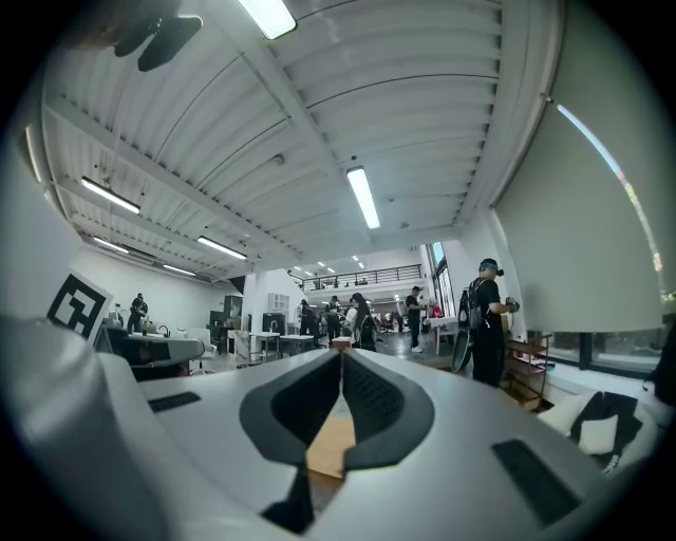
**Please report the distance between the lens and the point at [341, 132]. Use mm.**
approx. 1310 mm

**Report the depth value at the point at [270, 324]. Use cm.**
approx. 417.3 cm

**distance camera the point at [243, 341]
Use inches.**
approx. 151.6 in

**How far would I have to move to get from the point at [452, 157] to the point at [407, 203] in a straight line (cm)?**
approx. 98.1 cm

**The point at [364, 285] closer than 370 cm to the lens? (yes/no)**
no

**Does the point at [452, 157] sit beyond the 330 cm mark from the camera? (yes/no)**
no

